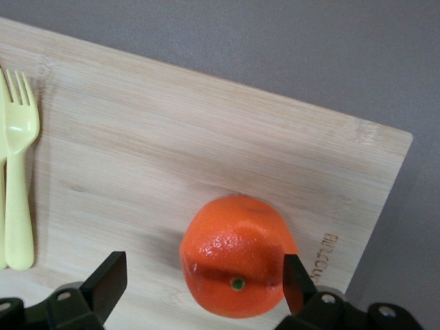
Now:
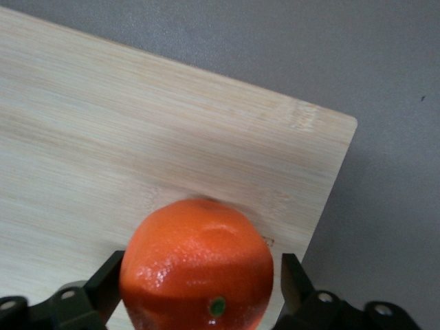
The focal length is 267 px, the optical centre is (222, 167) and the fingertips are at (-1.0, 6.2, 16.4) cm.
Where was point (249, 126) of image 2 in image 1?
[319, 141]
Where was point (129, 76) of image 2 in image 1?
[222, 102]
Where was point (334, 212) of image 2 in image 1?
[390, 214]
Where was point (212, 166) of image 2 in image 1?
[286, 173]
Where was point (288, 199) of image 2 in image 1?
[351, 201]
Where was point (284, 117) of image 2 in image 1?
[349, 134]
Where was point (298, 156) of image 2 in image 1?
[360, 165]
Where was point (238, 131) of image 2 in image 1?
[310, 145]
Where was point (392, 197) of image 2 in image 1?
out of view
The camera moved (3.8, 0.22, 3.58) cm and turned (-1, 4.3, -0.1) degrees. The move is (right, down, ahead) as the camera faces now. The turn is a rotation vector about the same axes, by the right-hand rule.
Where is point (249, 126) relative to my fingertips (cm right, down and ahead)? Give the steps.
In image 1: (319, 141)
Lens distortion: small
With the camera's turn undone = (319, 141) rotated by (1, -4.3, 0.1) degrees = (297, 137)
Parallax in x = 297 − 249 = 48 px
Pixels from centre = 297 − 222 = 75 px
Depth = (focal length × move right − pixels from centre × move ahead) ÷ parallax = (267 × 3.8 − 75 × 3.58) ÷ 48 = (1014.6 − 268.5) ÷ 48 = 746.1 ÷ 48 = 15.5 cm
Right of the camera = (x − centre x) × depth ÷ focal length = (249 − 222) × 15.5 ÷ 267 = 1.6 cm
Down from the camera = (y − centre y) × depth ÷ focal length = (126 − 167) × 15.5 ÷ 267 = -2.4 cm
Offset = (right, down, depth) − fingertips = (1.6, -2.4, 15.5) − (-1.0, 6.2, 16.4) = (2.6, -8.6, -0.9) cm
Between the fingers? no
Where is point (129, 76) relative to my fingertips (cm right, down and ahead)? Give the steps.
In image 1: (222, 102)
Lens distortion: small
With the camera's turn undone = (222, 102) rotated by (1, -4.3, 0.1) degrees = (202, 97)
Parallax in x = 202 − 129 = 73 px
Pixels from centre = 202 − 222 = -20 px
Depth = (focal length × move right − pixels from centre × move ahead) ÷ parallax = (267 × 3.8 − (-20) × 3.58) ÷ 73 = (1014.6 − (-71.6)) ÷ 73 = 1086.2 ÷ 73 = 14.9 cm
Right of the camera = (x − centre x) × depth ÷ focal length = (129 − 222) × 14.9 ÷ 267 = -5.2 cm
Down from the camera = (y − centre y) × depth ÷ focal length = (76 − 167) × 14.9 ÷ 267 = -5.1 cm
Offset = (right, down, depth) − fingertips = (-5.2, -5.1, 14.9) − (-1.0, 6.2, 16.4) = (-4.2, -11.3, -1.5) cm
Between the fingers? no
